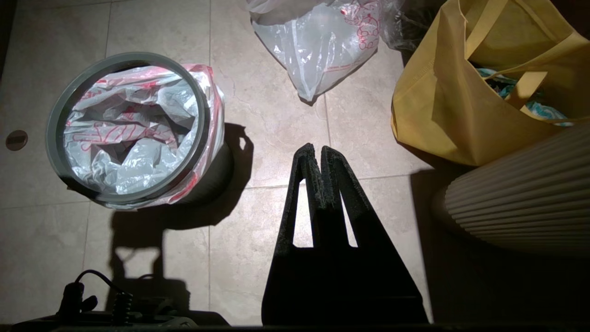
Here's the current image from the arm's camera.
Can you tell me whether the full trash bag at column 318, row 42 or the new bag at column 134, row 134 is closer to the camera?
The new bag, it seems.

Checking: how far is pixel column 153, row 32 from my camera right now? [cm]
About 83 centimeters.

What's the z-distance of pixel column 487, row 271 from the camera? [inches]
24 inches.

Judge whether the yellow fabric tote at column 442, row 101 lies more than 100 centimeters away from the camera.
nope

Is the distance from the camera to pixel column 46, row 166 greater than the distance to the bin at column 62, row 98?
yep

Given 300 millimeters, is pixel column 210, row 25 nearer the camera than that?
nope

